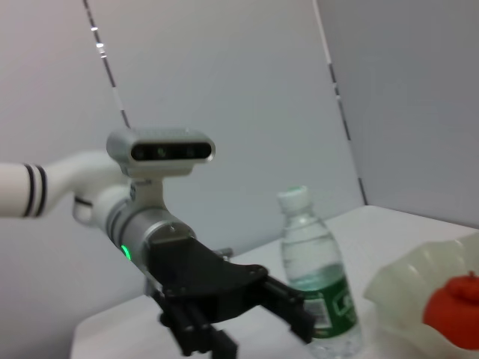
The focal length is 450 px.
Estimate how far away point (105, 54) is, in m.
0.800
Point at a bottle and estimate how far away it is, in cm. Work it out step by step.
Location: (318, 277)
Endpoints: (288, 282), (343, 266)
Apparent size = √((343 - 288)² + (282 - 266)²) = 57 px
Actual size ≈ 5.7 cm
Depth = focal length · actual size / apparent size = 450 · 5.7 / 57 = 45.0 cm
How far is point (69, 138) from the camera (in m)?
0.800
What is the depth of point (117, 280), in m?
0.841
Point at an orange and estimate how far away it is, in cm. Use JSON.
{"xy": [453, 307], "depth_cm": 39.7}
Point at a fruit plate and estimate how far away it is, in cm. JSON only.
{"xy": [404, 288], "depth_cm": 48.9}
